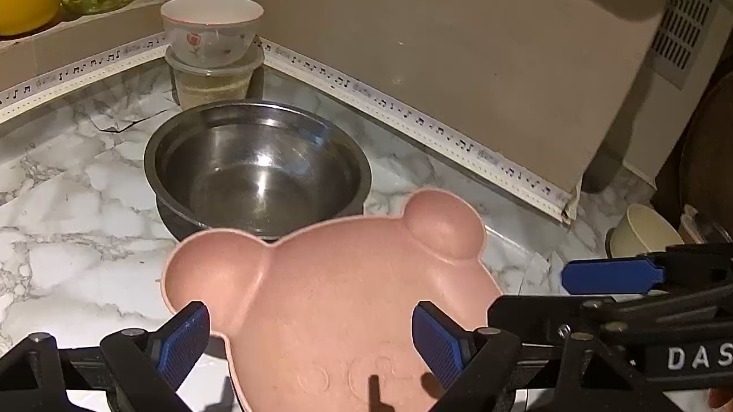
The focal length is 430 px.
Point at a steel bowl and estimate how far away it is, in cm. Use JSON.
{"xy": [256, 168], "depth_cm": 43.1}
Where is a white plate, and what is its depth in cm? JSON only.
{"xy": [201, 391], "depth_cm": 25.5}
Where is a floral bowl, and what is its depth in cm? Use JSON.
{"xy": [210, 26], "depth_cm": 38.9}
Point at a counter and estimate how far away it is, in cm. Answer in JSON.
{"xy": [59, 226], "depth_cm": 33.2}
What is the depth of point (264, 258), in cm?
27.5
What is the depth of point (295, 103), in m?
0.51
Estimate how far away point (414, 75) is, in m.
0.42
